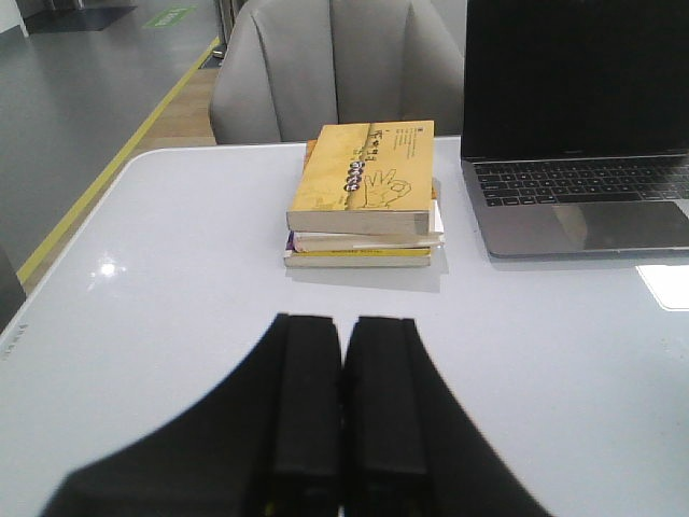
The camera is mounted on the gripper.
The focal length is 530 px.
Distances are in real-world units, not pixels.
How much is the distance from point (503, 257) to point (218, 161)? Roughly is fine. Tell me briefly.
Roughly 43 cm.
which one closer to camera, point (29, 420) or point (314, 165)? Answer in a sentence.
Point (29, 420) is closer.
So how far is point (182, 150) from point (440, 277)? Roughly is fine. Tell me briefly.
Somewhere around 47 cm.
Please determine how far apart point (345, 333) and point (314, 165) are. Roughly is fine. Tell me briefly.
Somewhere around 22 cm.
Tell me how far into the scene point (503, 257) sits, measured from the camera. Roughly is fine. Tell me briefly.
Estimated at 55 cm.
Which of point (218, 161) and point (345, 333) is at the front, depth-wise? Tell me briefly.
point (345, 333)
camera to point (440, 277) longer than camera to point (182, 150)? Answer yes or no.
No.
